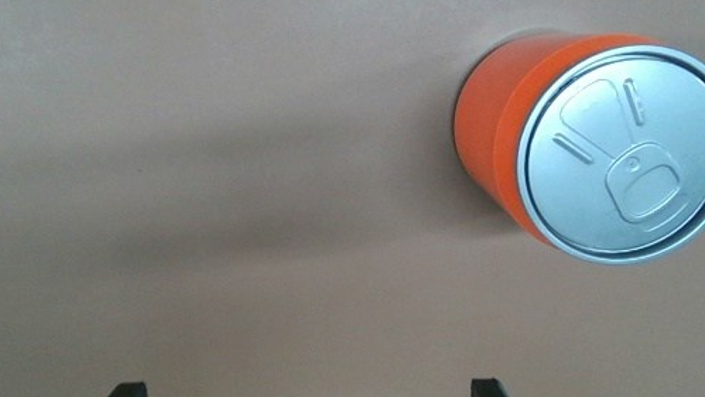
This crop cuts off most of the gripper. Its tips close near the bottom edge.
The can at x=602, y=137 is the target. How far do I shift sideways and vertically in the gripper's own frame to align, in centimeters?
Right: 19.9 cm and up: 6.9 cm
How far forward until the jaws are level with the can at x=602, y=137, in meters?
0.239 m
